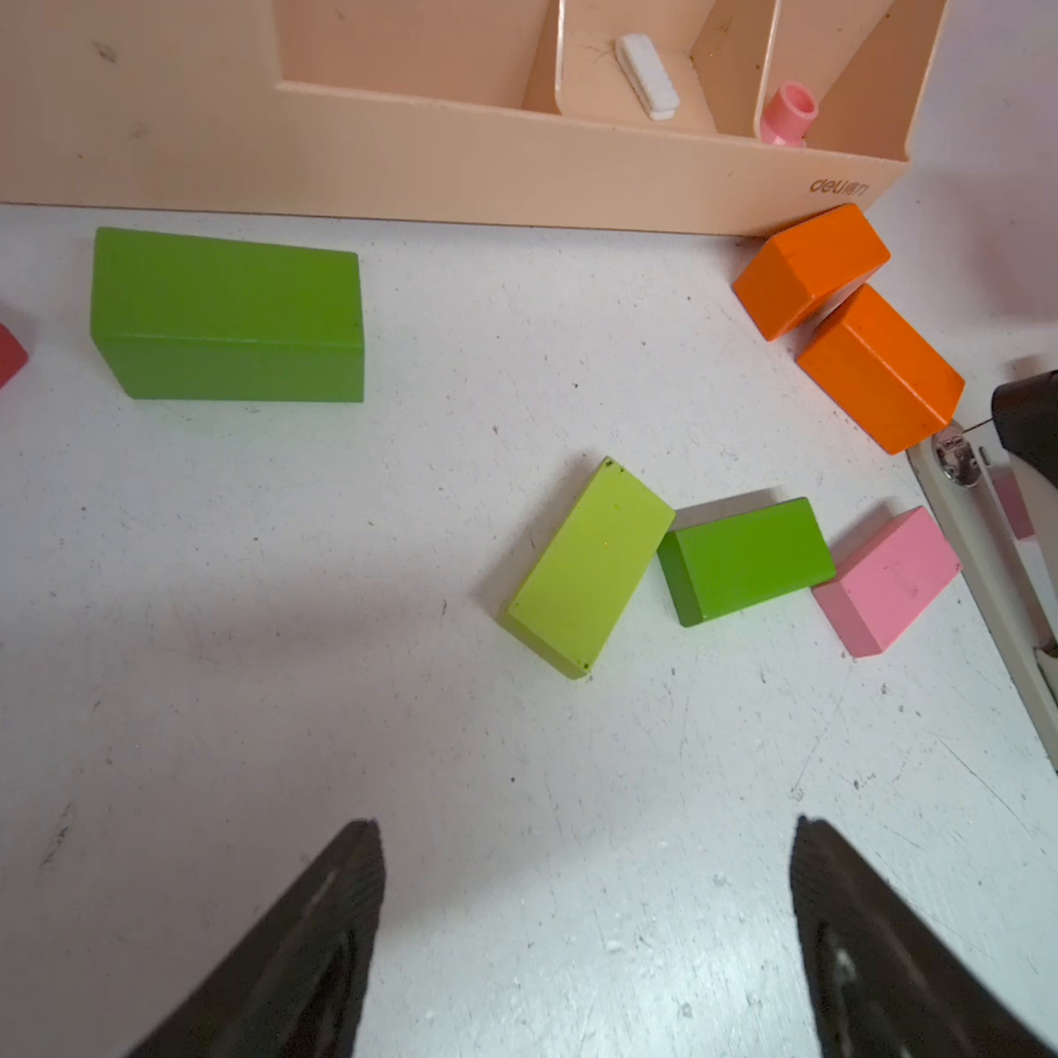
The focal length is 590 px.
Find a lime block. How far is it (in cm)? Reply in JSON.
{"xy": [589, 567], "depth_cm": 17.7}
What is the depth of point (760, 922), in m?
0.178
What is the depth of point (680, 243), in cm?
25.2
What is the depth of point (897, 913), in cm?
7.2
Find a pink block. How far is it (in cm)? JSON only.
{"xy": [886, 581], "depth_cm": 21.7}
